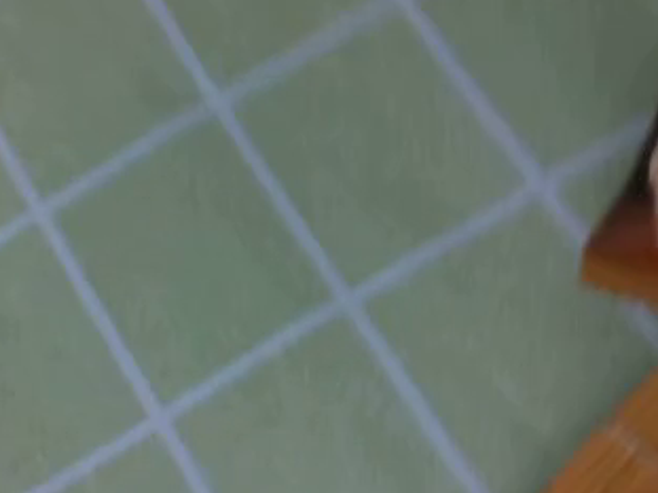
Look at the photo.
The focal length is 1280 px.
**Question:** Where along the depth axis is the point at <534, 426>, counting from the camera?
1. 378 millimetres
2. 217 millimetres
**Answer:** 2. 217 millimetres

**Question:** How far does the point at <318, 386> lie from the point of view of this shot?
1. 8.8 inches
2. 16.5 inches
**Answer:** 1. 8.8 inches

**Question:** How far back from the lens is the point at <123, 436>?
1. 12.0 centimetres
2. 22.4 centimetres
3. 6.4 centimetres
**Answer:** 2. 22.4 centimetres

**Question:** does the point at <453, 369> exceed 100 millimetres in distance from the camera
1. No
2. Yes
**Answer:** 2. Yes

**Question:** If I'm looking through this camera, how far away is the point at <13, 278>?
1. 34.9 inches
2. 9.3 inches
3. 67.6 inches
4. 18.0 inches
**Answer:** 2. 9.3 inches

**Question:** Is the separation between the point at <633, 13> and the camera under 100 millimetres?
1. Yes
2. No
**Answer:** 2. No

